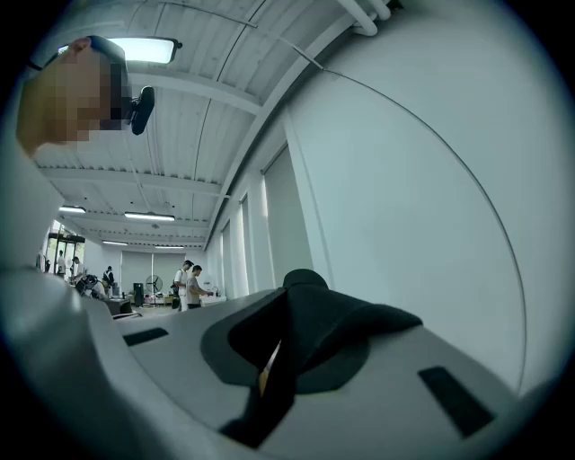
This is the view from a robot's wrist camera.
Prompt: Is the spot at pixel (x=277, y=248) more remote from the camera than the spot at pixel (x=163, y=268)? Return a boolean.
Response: false

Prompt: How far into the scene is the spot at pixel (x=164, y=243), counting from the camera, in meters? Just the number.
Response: 3.86

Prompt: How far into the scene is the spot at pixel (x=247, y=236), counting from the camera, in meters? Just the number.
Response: 2.19

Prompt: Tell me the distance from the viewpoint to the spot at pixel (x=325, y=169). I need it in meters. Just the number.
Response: 0.72

